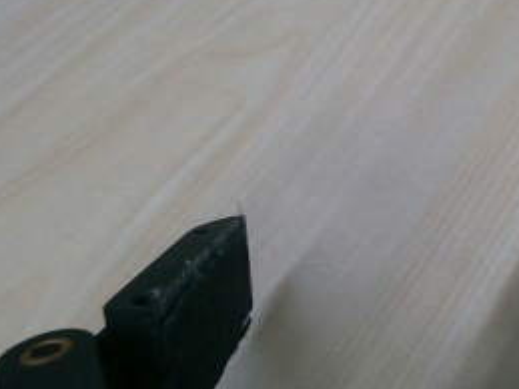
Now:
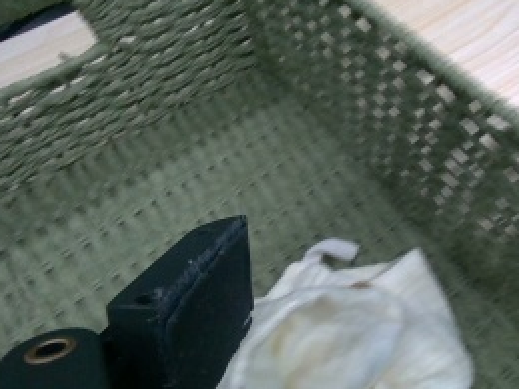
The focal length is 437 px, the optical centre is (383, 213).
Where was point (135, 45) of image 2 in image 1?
out of view
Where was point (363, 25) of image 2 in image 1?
out of view
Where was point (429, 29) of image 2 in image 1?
out of view
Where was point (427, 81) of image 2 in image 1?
out of view
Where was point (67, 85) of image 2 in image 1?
out of view
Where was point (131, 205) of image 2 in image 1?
out of view
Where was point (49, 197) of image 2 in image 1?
out of view
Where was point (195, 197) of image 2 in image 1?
out of view
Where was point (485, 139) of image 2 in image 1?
out of view
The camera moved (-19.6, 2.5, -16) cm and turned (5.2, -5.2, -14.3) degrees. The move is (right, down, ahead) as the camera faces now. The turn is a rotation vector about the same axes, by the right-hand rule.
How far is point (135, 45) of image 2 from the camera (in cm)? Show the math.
In image 1: out of view, so can't triangulate
Depth ~ 24.8 cm
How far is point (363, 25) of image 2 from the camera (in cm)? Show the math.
In image 1: out of view, so can't triangulate
Depth ~ 18.5 cm
